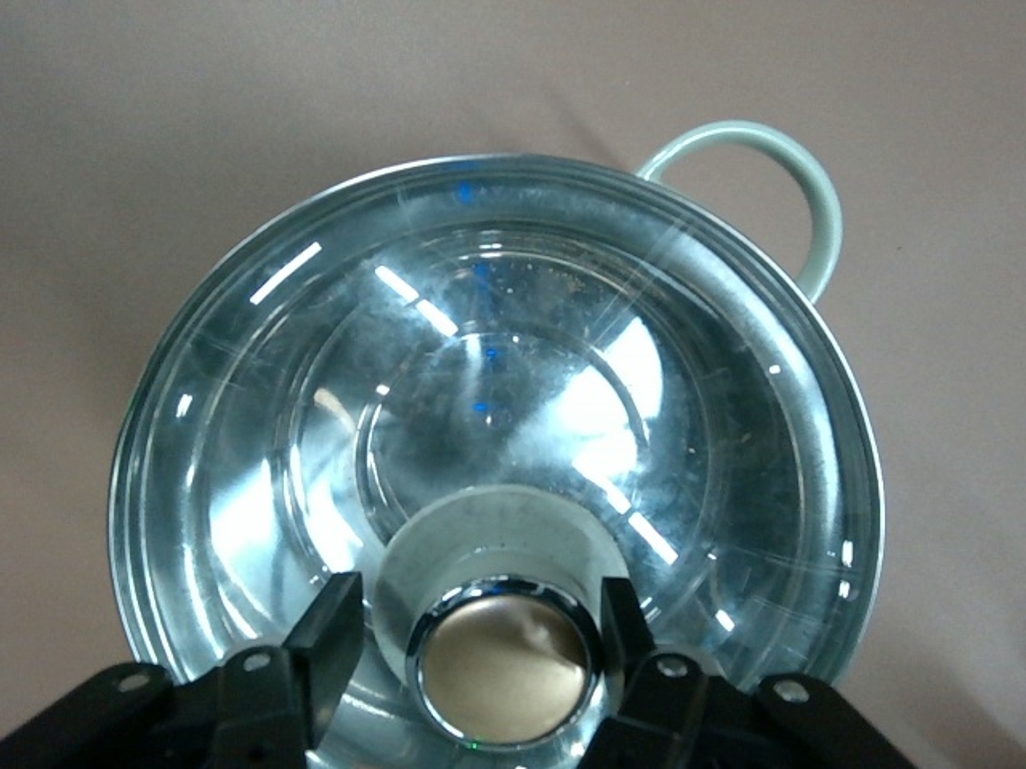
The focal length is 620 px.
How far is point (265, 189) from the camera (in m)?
0.298
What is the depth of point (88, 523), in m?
0.324
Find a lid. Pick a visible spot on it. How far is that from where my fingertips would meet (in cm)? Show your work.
Where the fingertips would meet: pixel (479, 626), depth: about 16.4 cm
Lid: pixel (443, 332), depth: about 27.8 cm
Forward = object depth - fingertip depth = 27.8 - 16.4 = 11.4 cm
Right of the fingertips: about -2.3 cm
Down from the fingertips: about -8.9 cm
Straight-line distance = sqrt(forward^2 + right^2 + down^2) = sqrt(11.4^2 + (-2.3)^2 + (-8.9)^2) = 14.6 cm
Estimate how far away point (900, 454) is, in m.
0.335
